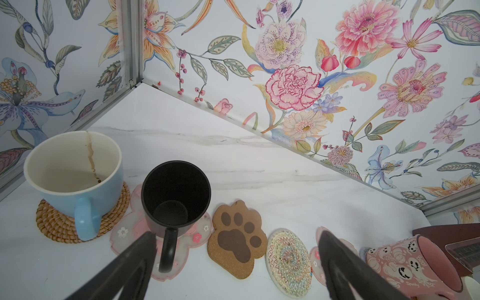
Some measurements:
[request] What's the distance to the woven tan round coaster at 55,224 from the camera position?
[reply] 23 cm
[request] Depth reading at the brown paw-shaped coaster at 237,242?
[reply] 31 cm
[request] The brown paw-shaped coaster at 237,242: how wide?
[reply] 11 cm
[request] Let me know the depth of the light-blue mug at 72,168.
[reply] 24 cm
